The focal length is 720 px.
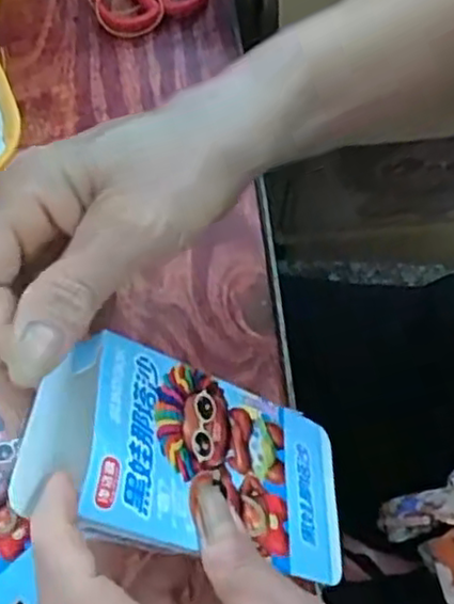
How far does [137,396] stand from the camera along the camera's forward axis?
251mm

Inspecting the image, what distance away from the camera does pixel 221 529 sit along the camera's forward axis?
0.24 m

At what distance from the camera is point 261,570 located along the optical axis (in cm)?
23.0

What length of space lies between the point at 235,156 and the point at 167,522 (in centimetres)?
12.4

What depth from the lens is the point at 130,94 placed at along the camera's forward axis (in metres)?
0.45

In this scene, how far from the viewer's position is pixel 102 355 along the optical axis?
9.80 inches

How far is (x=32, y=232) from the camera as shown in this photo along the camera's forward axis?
22.7cm

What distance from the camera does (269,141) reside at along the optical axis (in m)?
0.25

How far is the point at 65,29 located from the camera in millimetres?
482

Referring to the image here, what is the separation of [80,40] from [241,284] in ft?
0.71

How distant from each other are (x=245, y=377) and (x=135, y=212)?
0.17m

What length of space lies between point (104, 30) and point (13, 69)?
0.07 meters

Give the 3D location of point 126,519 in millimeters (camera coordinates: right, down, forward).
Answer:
(-33, 69, 230)

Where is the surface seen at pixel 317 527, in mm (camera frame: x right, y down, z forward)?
(34, 86, 287)

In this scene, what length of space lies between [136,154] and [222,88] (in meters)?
0.04

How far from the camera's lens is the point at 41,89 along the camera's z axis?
1.487 feet

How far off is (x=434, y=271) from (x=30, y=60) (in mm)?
795

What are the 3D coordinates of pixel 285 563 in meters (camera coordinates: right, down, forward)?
(0.020, 0.094, 0.268)
